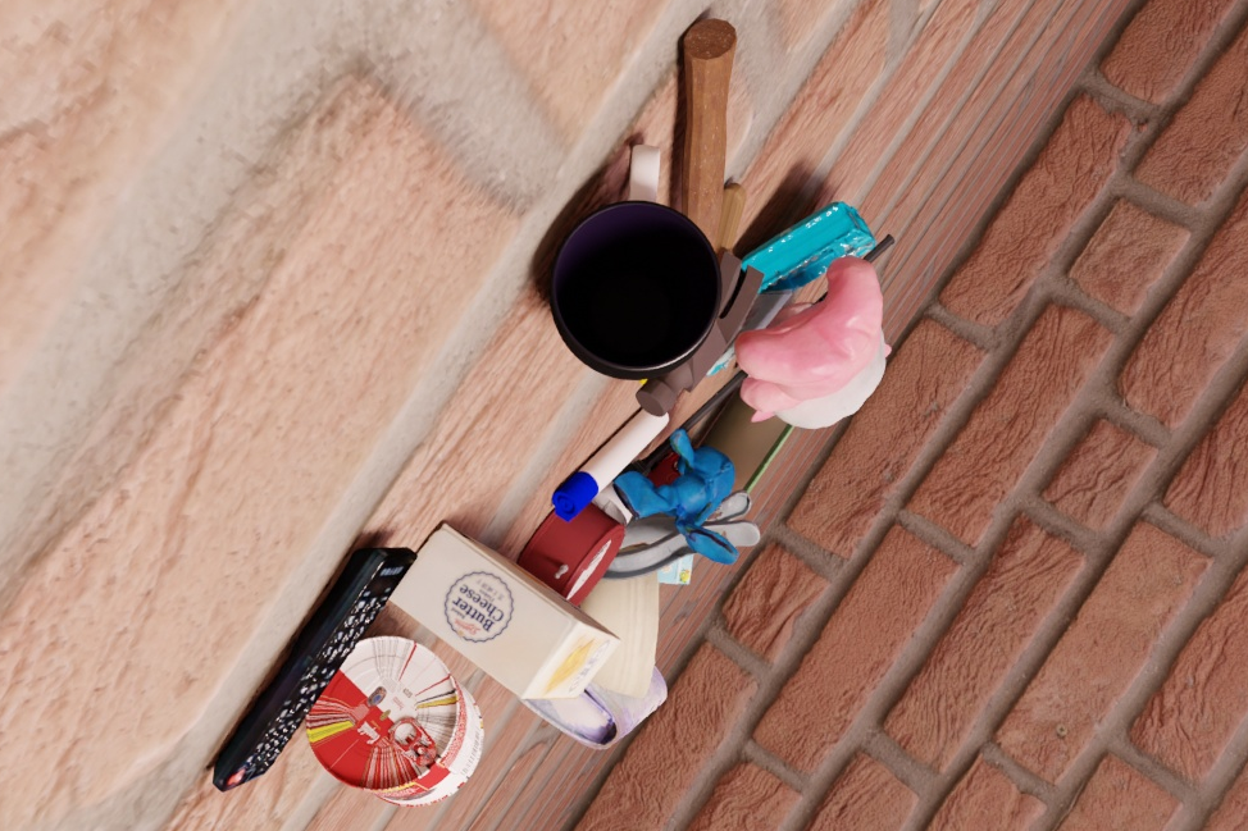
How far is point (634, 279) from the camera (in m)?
0.567
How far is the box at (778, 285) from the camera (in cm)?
99.6
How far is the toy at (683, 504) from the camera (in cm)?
98.5
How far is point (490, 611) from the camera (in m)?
0.744
